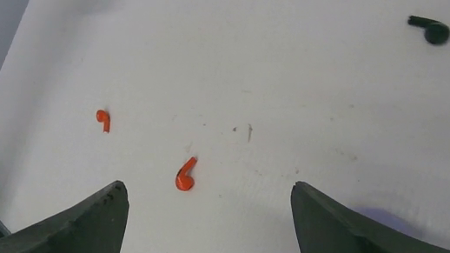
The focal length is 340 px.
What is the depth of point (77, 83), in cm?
48.2
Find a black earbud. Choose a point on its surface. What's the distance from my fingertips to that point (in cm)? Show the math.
Where the fingertips would meet: at (210, 188), depth: about 14.9 cm
Black earbud: at (436, 32), depth: about 22.3 cm
Ahead = object depth - fingertip depth = 22.3 - 14.9 = 7.4 cm
Right of the fingertips: about 15.0 cm
Down from the fingertips: about -9.5 cm
Distance = sqrt(ahead^2 + right^2 + down^2) = sqrt(7.4^2 + 15.0^2 + (-9.5)^2) = 19.2 cm
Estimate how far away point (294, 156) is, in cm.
26.5
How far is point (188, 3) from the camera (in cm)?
38.6
